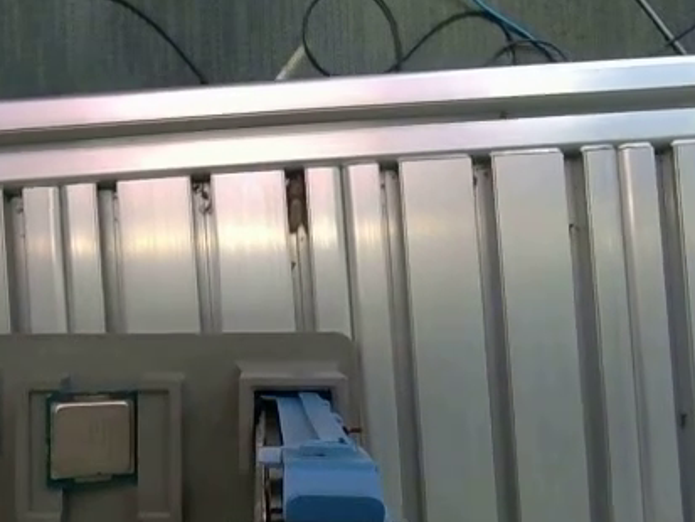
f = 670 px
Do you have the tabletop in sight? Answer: Yep.
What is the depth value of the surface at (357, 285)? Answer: 28.6 cm.
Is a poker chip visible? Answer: Nope.
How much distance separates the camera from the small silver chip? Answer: 25.0 cm.
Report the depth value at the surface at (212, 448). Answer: 26.0 cm.
